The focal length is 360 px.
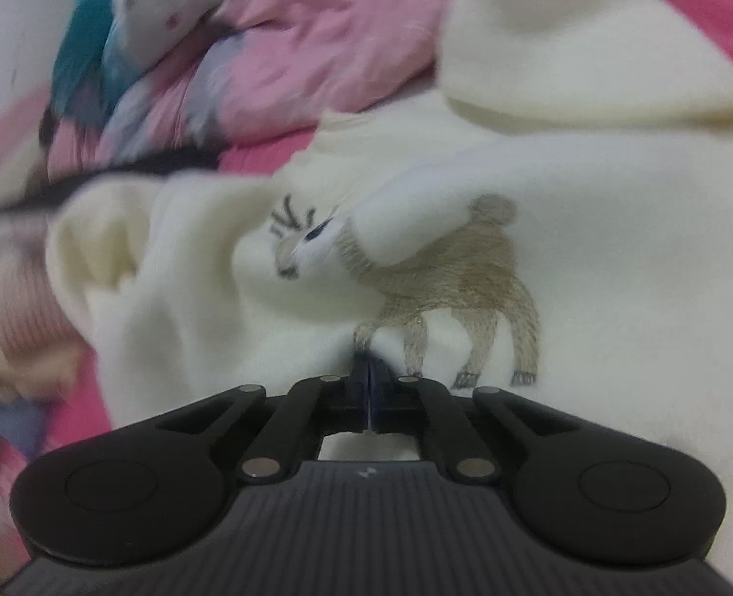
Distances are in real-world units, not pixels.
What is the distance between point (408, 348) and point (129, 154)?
0.650m

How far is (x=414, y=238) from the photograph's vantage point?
0.417 feet

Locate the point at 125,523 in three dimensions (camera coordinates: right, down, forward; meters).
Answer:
(-0.036, 0.035, 0.038)

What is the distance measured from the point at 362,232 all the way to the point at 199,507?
10.5cm

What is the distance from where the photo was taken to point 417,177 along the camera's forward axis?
125 mm

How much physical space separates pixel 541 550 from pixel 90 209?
378 mm

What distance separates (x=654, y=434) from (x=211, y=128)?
538 mm

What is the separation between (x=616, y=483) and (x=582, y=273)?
89 mm

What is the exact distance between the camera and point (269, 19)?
1.094 feet

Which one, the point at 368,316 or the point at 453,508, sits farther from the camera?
the point at 368,316

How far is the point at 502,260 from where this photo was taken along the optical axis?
12.5 cm

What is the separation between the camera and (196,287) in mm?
167

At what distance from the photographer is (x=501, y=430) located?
71 millimetres

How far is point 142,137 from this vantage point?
49.8 cm

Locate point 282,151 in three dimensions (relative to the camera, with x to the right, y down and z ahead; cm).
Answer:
(-8.8, -15.1, 34.8)

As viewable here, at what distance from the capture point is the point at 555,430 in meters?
0.068

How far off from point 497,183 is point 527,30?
0.429 feet

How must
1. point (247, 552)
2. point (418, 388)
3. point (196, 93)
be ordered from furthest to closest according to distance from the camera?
point (196, 93) > point (418, 388) > point (247, 552)

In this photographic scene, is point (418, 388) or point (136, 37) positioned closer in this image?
point (418, 388)

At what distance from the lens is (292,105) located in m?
0.331

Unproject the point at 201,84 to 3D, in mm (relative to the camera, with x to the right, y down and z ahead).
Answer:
(-247, -316, 431)

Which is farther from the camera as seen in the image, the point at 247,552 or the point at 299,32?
the point at 299,32

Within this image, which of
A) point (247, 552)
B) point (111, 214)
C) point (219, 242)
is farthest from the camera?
point (111, 214)
